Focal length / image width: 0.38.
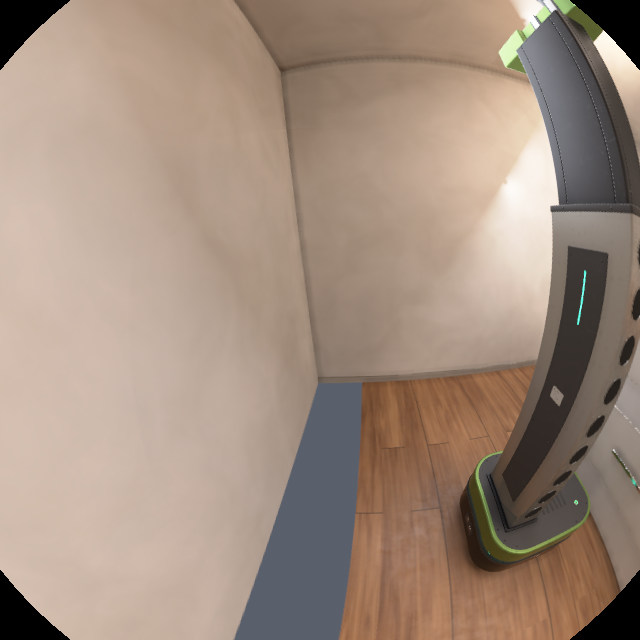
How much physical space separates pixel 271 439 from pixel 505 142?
235.1cm

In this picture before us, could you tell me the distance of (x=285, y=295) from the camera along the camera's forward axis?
1244 mm

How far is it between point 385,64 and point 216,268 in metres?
1.879

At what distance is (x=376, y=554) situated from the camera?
62.1 cm

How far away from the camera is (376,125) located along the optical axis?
1.221 m

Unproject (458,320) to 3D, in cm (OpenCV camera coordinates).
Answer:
(100.0, 0.4, 157.2)

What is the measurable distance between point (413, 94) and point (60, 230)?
1.957m

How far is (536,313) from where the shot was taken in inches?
56.12

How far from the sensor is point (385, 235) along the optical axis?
147.4cm

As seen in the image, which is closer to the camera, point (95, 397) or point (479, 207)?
point (95, 397)

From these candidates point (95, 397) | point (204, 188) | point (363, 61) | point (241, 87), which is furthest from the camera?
point (363, 61)

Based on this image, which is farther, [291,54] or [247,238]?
[291,54]

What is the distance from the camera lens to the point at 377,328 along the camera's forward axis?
66.66 inches

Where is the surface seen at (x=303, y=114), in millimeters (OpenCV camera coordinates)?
(-113, -1407, 1257)

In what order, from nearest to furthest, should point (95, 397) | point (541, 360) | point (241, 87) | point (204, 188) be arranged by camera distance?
point (95, 397), point (541, 360), point (204, 188), point (241, 87)

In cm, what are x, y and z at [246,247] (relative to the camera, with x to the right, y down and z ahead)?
(-26.4, -26.1, 82.6)

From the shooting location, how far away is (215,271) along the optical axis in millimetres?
635

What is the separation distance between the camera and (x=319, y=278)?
64.60 inches

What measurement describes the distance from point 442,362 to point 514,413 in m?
0.693

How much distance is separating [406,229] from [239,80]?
4.194 feet

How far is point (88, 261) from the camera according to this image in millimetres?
253

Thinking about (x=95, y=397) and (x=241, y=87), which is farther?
(x=241, y=87)

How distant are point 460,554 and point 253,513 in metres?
0.827
